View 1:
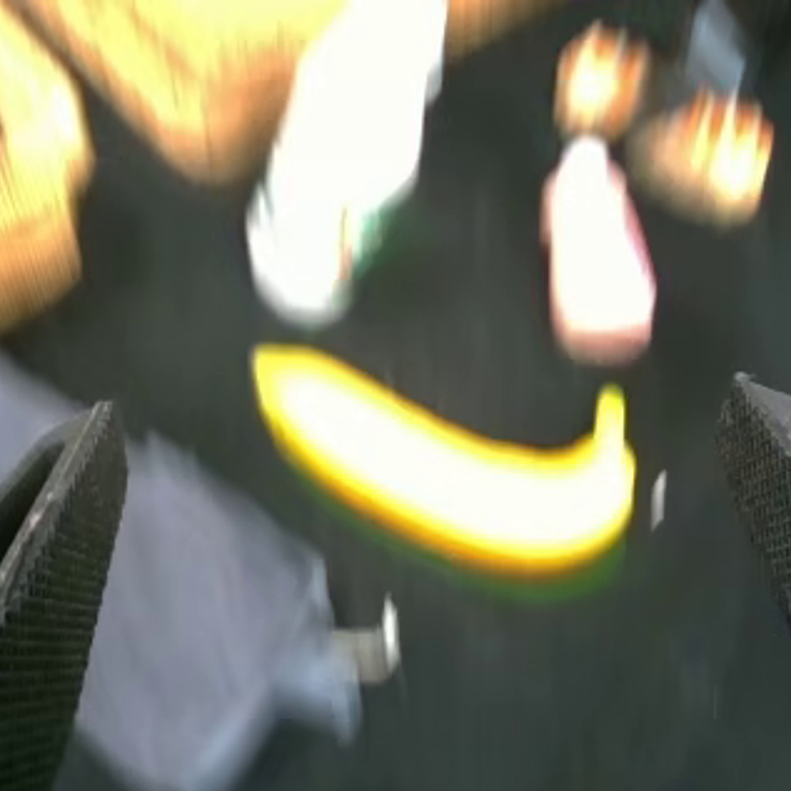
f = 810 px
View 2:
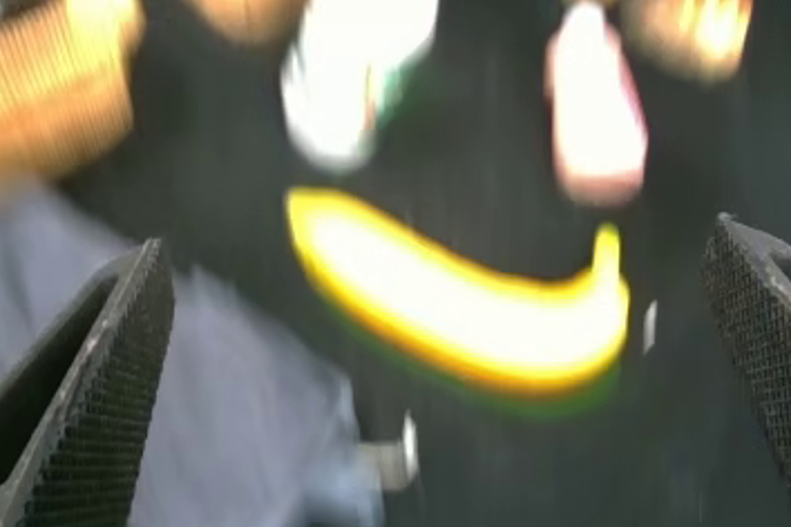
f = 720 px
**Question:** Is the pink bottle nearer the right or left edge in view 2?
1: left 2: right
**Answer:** 2

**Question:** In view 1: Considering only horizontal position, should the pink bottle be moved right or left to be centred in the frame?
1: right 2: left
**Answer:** 2

